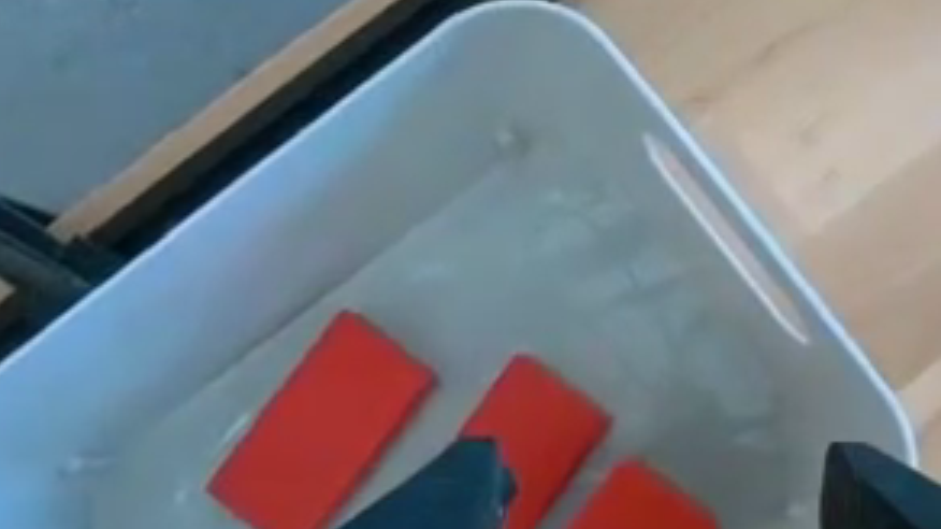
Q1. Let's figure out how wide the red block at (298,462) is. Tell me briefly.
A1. That'd be about 3.1 cm.

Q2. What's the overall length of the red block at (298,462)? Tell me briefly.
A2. I'd say 5.9 cm.

